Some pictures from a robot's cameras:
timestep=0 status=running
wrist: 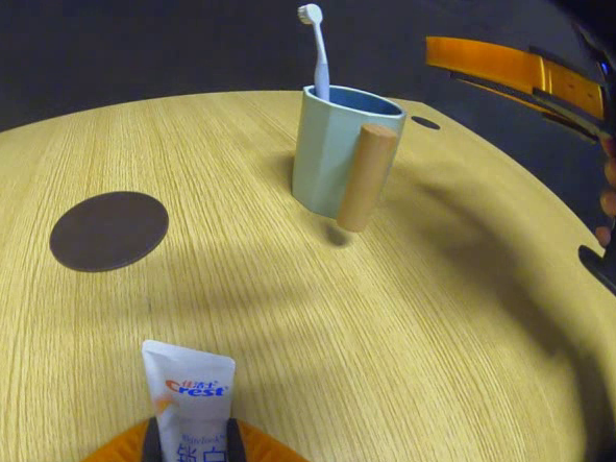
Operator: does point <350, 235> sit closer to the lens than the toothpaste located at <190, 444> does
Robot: no
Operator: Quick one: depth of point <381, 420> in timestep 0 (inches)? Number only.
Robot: 6.2
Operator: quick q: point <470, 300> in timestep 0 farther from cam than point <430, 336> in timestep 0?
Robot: yes
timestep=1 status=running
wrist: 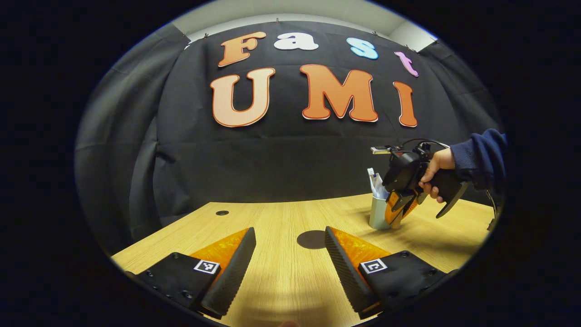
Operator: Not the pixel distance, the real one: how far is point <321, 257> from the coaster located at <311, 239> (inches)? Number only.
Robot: 3.3
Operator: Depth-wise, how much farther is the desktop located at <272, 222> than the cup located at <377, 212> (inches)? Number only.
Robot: 4.8
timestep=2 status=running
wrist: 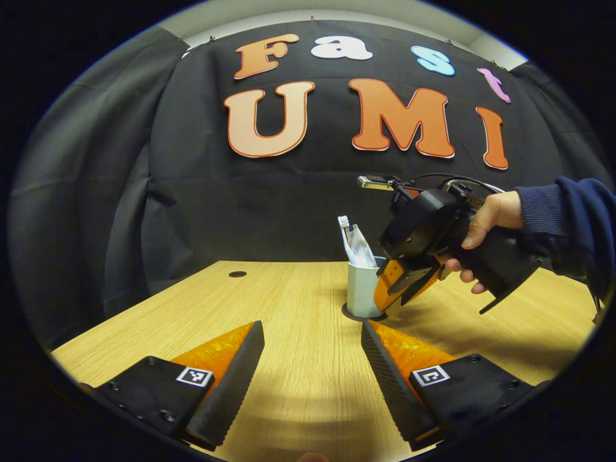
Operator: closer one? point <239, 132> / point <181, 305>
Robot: point <181, 305>
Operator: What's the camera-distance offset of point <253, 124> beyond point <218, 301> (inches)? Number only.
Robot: 7.7
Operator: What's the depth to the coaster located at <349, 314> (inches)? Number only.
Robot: 13.7
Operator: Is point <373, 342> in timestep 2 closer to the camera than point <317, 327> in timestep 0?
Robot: yes
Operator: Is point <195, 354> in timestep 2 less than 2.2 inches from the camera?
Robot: no
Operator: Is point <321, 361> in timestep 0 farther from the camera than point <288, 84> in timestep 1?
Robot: no
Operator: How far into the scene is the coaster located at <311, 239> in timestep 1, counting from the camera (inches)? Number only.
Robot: 13.4
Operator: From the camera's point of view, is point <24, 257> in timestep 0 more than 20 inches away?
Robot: no
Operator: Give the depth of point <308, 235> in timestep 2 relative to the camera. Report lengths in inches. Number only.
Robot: 27.5
